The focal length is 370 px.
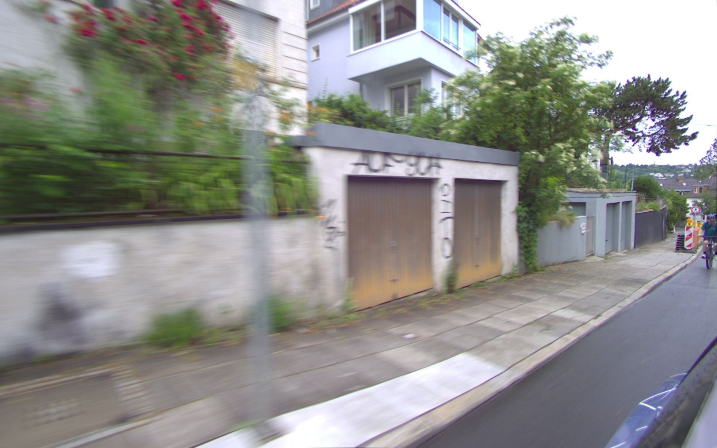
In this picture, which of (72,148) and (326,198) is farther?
(326,198)

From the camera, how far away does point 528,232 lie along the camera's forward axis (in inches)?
360

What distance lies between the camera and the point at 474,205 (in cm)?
782

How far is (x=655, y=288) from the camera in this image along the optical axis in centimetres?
805

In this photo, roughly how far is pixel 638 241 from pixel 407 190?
19.5 m

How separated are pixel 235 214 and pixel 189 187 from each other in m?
0.54

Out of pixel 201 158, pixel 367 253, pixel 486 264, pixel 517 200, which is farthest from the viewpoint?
pixel 517 200

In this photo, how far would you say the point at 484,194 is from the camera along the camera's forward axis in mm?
8106

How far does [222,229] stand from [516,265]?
23.8 feet

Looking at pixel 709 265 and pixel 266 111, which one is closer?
pixel 266 111

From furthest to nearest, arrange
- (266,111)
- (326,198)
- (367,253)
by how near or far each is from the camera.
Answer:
(367,253)
(326,198)
(266,111)

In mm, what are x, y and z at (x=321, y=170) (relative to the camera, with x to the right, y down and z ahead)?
(-425, -638, 4942)

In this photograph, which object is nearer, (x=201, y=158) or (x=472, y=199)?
(x=201, y=158)

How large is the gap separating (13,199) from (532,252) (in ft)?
31.9

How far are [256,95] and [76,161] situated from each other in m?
2.27

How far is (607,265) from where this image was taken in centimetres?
1103

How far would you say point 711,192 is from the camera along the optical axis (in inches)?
2846

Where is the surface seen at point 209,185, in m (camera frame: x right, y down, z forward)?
(-1.70, -0.39, 4.36)

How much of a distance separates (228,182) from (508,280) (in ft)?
21.5

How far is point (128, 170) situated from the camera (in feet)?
11.7

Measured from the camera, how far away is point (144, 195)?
3.82 m

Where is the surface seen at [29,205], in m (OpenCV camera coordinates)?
(-2.86, -0.12, 3.27)

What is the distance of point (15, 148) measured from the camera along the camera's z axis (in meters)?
2.91
